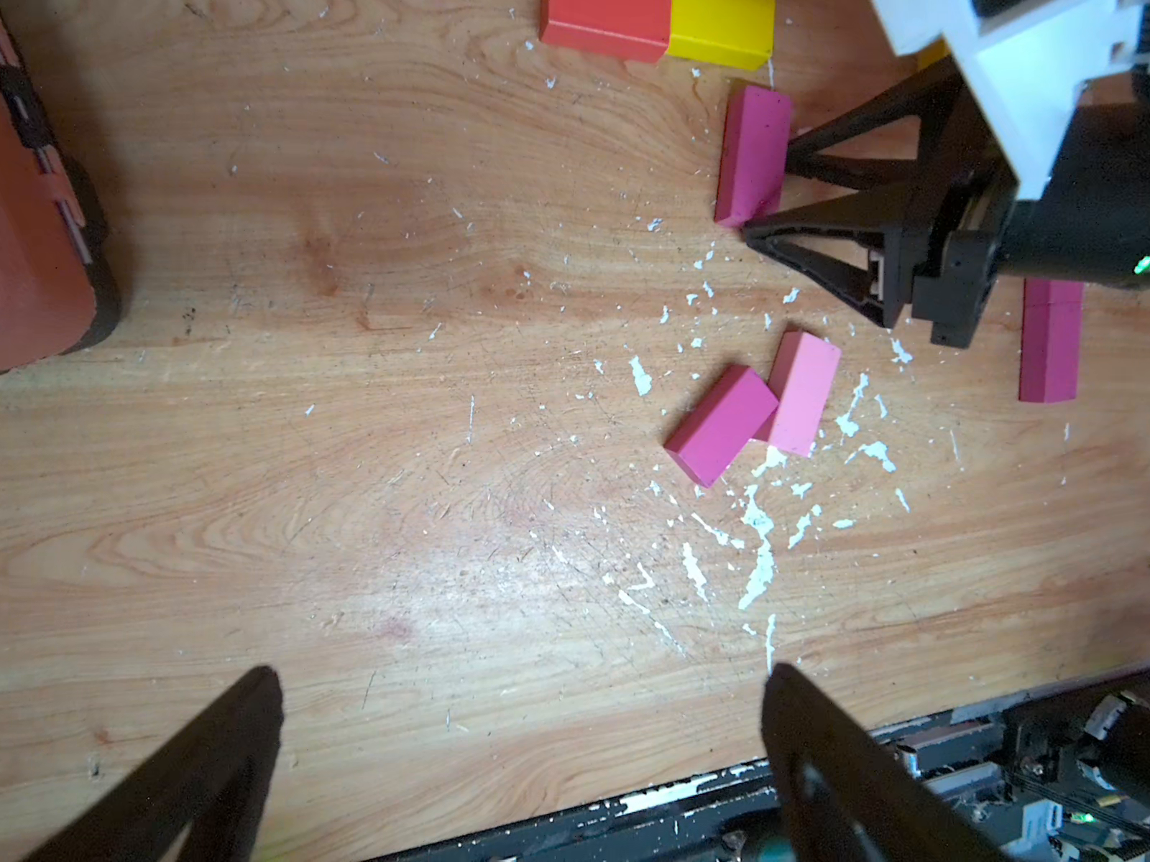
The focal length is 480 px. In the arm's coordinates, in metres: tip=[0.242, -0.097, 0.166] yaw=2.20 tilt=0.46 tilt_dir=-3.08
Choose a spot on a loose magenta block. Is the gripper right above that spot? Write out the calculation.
Loose magenta block: pixel (720, 424)
Going straight down, the gripper lands at: (443, 500)
Gap right in the image ≈ 0.144 m
Gap up in the image ≈ 0.034 m
Image right, in the arm's axes = (cos(yaw), sin(yaw)) = (cos(2.20), sin(2.20)) = (-0.589, 0.808)
Image up, in the arm's axes = (-sin(yaw), cos(yaw)) = (-0.808, -0.589)
Move = gap right × image right + gap up × image up = 0.144 × (-0.589, 0.808) + 0.034 × (-0.808, -0.589) = (-0.112, 0.096) m
Goal = tip + move = (0.242, -0.097) + (-0.112, 0.096) = (0.130, -0.001) m
Length of the move = √((-0.112)² + 0.096²) = 0.148 m
Lined up (within 0.02 m)? 0.148 ≥ 0.02, so no
